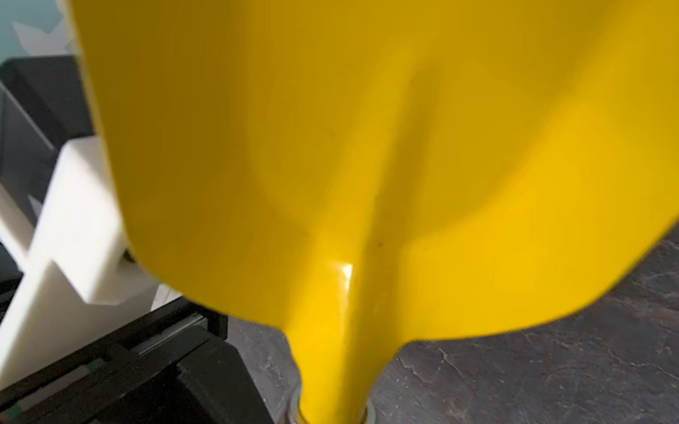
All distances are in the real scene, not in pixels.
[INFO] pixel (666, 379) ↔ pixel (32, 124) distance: 29.3 centimetres
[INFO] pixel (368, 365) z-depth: 8.2 centimetres
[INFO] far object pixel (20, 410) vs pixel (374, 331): pixel (20, 410)
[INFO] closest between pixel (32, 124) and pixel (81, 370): pixel (32, 124)
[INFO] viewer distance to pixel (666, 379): 25.1 centimetres
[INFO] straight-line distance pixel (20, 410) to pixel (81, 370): 1.7 centimetres
